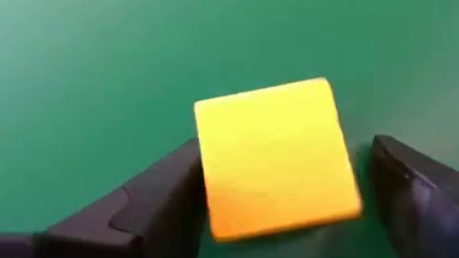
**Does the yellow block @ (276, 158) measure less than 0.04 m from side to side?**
yes

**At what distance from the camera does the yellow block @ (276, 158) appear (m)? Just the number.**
0.08

